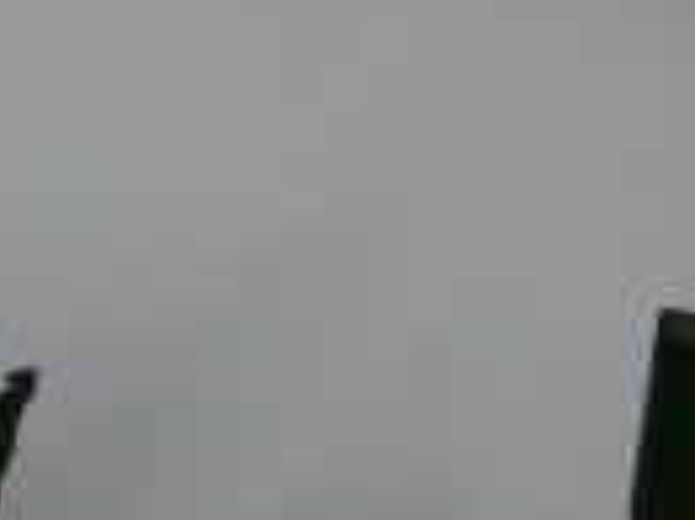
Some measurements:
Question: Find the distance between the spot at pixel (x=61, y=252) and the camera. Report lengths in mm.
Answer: 207

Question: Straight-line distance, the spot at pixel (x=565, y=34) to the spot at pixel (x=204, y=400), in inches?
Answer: 5.0

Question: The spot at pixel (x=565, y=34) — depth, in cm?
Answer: 26.8

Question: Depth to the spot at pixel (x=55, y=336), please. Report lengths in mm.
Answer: 196

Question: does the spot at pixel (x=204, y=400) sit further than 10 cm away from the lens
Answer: yes

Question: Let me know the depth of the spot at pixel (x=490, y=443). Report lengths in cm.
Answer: 19.7

